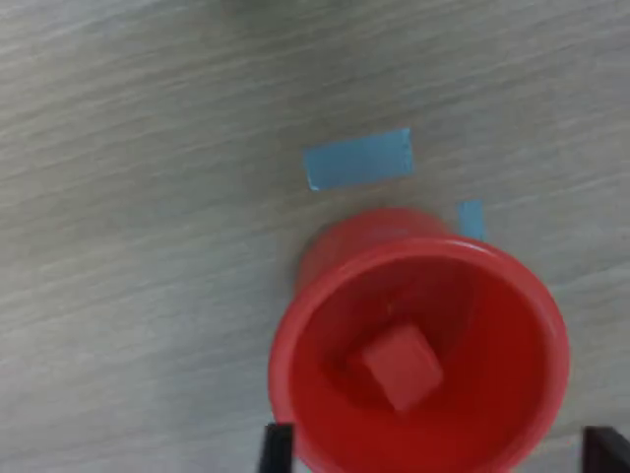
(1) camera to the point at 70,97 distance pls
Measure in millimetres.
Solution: 231 millimeters
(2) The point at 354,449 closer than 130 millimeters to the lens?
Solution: no
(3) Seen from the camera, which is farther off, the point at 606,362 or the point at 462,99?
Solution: the point at 606,362
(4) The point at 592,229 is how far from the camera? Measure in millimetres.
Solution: 257 millimeters
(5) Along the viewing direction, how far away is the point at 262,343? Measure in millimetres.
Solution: 266 millimeters
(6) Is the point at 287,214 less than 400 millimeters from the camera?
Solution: yes
